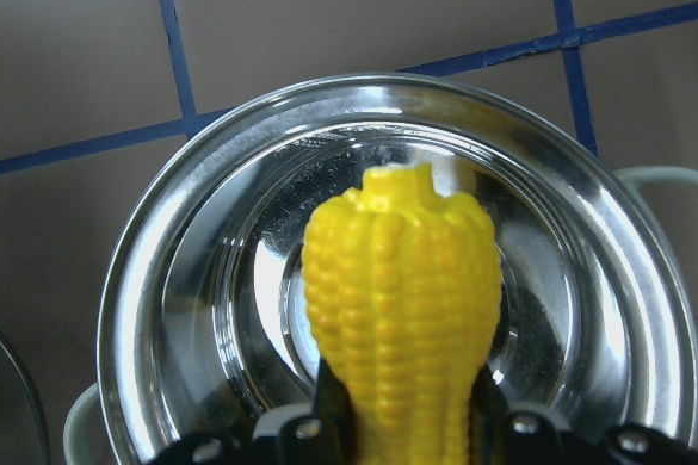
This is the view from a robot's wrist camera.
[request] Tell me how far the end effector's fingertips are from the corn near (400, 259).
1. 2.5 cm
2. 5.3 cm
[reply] 2.
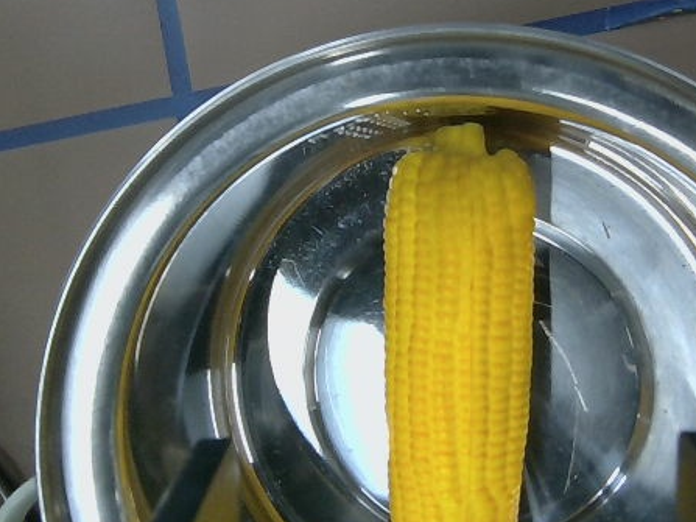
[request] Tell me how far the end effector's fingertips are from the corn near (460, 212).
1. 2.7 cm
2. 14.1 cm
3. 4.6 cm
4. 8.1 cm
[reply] 4.
